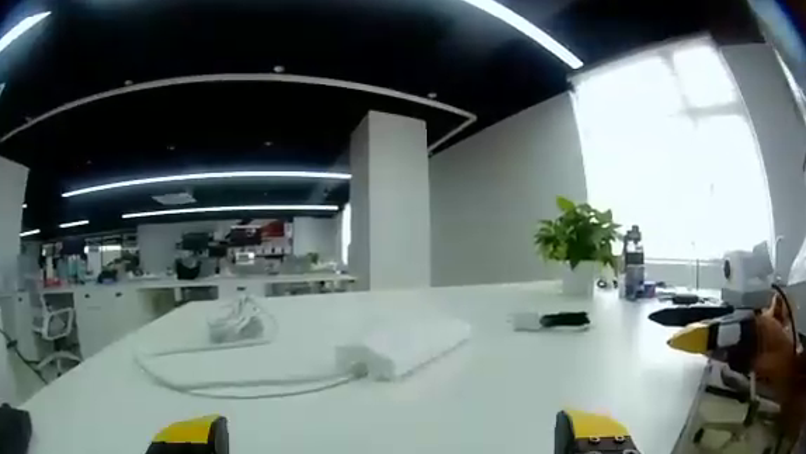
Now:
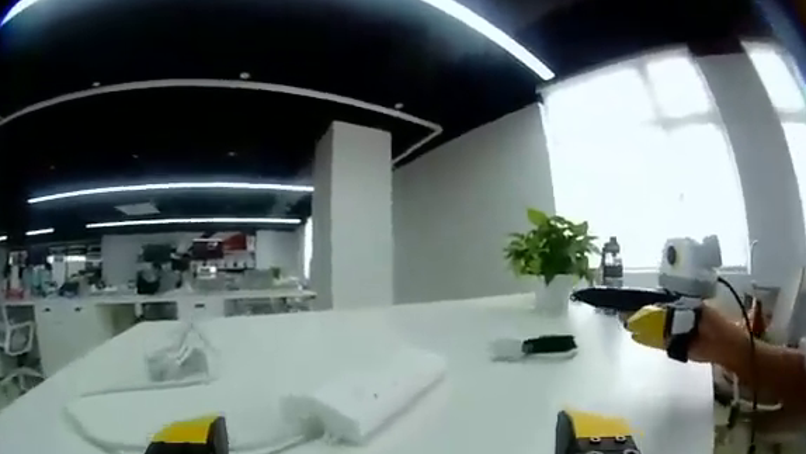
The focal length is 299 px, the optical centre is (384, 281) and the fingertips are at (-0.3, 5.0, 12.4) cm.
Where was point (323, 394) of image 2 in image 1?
[369, 343]
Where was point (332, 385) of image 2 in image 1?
[375, 337]
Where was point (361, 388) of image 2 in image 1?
[397, 342]
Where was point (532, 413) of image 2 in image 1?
[545, 377]
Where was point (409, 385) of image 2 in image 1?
[438, 342]
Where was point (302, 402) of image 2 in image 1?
[353, 350]
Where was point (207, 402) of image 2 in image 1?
[266, 358]
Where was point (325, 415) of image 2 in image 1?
[369, 361]
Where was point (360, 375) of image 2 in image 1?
[395, 334]
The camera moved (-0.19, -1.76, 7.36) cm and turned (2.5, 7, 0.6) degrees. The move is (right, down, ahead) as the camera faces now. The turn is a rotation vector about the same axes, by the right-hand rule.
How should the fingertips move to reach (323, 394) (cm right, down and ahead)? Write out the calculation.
Same point in image 1: (369, 343)
Lens distortion: too large to triangulate
Depth by eye ~ 25.9 cm
Right of the camera ~ -5.7 cm
Down from the camera ~ 10.4 cm
From the fingertips = (right, down, depth) - fingertips = (-5.7, 10.4, 25.9) - (-0.3, 5.0, 12.4) = (-5.4, 5.4, 13.5) cm
Between the fingers? no
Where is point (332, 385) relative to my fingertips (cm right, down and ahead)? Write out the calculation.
Same point in image 1: (375, 337)
Lens distortion: too large to triangulate
Depth by eye ~ 28.0 cm
Right of the camera ~ -5.2 cm
Down from the camera ~ 10.3 cm
From the fingertips = (right, down, depth) - fingertips = (-5.2, 10.3, 28.0) - (-0.3, 5.0, 12.4) = (-4.9, 5.3, 15.6) cm
Between the fingers? no
